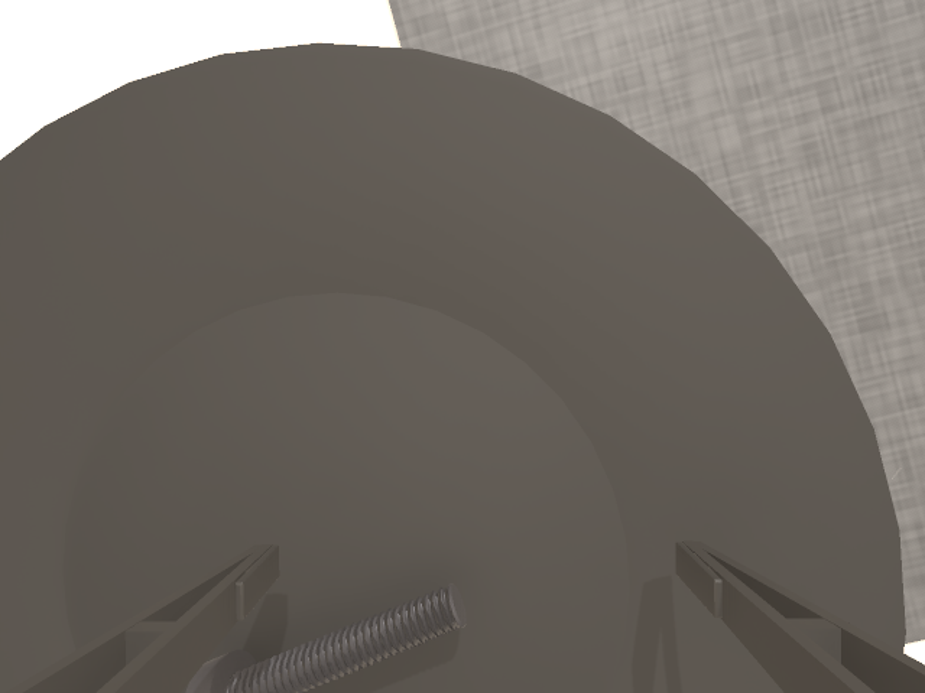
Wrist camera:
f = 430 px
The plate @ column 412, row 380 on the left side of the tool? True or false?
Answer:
true
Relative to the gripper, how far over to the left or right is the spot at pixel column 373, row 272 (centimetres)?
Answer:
2.6 centimetres to the left or so.
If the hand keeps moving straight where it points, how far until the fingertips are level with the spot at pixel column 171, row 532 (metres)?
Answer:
0.017 metres forward.
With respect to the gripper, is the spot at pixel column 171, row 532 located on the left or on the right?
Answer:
left
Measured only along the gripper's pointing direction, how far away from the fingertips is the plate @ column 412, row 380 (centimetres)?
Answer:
Close to 1.4 centimetres.
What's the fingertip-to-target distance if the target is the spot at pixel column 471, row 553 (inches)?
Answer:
0.6 inches.
